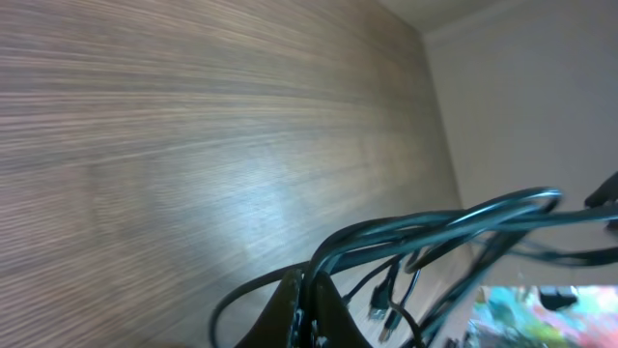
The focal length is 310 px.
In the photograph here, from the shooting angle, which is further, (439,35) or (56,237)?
(439,35)

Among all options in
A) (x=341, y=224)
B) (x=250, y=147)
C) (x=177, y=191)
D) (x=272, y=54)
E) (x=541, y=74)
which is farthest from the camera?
(x=541, y=74)

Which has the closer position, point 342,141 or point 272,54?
point 272,54

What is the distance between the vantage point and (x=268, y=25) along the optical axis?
14.03 inches

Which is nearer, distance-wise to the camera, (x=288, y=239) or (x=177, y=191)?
(x=177, y=191)

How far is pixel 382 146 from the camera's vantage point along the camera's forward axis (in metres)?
0.54

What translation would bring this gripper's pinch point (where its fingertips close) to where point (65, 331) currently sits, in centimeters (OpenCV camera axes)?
(-13.1, 5.1, 7.2)

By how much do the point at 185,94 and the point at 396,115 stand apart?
0.46 m

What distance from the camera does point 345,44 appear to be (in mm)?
501

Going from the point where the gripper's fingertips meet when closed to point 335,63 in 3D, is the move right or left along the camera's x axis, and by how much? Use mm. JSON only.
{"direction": "right", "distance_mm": 39}

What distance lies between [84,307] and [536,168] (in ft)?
3.13

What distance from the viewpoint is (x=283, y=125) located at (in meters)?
0.34

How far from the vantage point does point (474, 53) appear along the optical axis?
0.85 meters

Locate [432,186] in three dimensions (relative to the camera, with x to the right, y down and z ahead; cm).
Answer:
(28.2, 2.6, 72.0)

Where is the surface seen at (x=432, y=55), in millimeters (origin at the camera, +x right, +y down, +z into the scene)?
(358, -349, 912)

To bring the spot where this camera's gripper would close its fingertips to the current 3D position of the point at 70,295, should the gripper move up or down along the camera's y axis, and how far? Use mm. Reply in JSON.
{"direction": "down", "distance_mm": 33}

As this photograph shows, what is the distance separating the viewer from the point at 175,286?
219 millimetres

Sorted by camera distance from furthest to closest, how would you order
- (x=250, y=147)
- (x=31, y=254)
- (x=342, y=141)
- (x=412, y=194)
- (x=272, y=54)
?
(x=412, y=194) → (x=342, y=141) → (x=272, y=54) → (x=250, y=147) → (x=31, y=254)

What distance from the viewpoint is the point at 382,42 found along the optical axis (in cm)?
64.1

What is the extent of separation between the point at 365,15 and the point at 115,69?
50.6 centimetres

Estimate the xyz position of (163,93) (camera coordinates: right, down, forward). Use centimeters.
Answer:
(-11.2, -6.2, 23.9)

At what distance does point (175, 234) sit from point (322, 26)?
1.194 ft

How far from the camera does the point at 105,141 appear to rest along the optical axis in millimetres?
200

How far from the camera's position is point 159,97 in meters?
0.24

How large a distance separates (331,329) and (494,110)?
37.31 inches

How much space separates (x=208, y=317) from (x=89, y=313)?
0.08m

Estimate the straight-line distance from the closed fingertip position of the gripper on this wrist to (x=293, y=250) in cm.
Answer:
22.9
